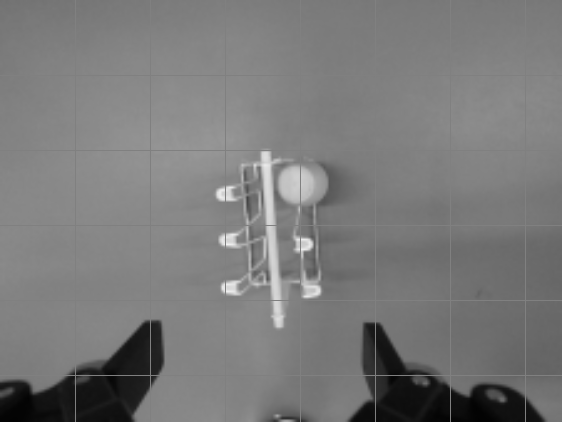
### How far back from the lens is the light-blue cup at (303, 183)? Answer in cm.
The depth is 46.5 cm.

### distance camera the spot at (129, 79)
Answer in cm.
Looks like 62.4 cm.

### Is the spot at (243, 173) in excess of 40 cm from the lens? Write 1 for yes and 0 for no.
1

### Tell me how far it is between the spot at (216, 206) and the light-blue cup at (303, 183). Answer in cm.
Straight line: 23.9 cm.

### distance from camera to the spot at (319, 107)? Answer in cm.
Looks like 60.6 cm.

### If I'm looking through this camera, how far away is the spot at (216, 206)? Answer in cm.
It's about 64.6 cm away.

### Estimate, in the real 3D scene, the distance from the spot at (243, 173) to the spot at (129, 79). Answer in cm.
About 27.3 cm apart.

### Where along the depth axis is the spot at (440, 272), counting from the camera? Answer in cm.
It's 63.2 cm away.

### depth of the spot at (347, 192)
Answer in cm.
Somewhere near 62.4 cm.

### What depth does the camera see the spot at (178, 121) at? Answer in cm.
Its depth is about 62.8 cm.

